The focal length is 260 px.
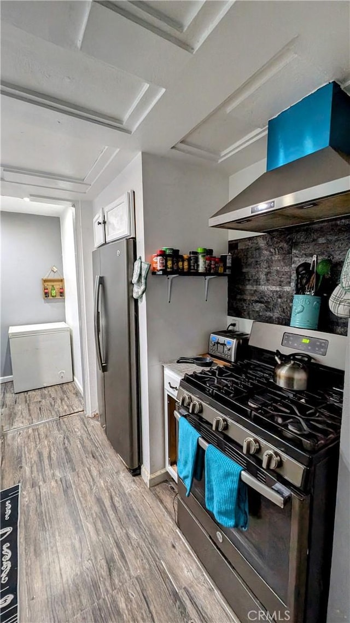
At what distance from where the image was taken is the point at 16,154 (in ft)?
5.94

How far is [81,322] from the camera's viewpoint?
291 centimetres

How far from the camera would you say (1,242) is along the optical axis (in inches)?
148

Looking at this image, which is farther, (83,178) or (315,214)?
(83,178)

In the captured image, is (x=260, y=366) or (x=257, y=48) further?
(x=260, y=366)

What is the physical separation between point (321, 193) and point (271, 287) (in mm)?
887

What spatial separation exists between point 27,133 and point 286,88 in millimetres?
1433

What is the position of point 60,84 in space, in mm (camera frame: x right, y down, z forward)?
(-509, -1007, 1161)

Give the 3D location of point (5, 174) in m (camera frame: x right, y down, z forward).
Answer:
(-1.35, -1.08, 2.07)

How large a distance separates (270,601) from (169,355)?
1.30 m

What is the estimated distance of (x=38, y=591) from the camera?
1.32 metres

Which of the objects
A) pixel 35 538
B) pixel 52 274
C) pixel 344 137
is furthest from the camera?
pixel 52 274

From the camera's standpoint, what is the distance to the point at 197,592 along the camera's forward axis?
4.24 feet

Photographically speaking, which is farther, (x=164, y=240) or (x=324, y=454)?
(x=164, y=240)

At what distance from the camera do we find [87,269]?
2.82 meters

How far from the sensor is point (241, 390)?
1.32m

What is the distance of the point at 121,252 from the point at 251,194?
0.95 m

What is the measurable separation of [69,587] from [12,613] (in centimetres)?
25

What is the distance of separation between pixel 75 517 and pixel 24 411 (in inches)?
70.3

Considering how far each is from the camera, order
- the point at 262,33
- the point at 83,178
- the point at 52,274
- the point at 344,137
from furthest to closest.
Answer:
the point at 52,274, the point at 83,178, the point at 344,137, the point at 262,33

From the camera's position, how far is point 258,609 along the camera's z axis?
3.46 feet

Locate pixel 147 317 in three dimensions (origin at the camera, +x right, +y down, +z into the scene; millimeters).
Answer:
(-193, 40, 1830)

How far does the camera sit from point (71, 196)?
2.62m
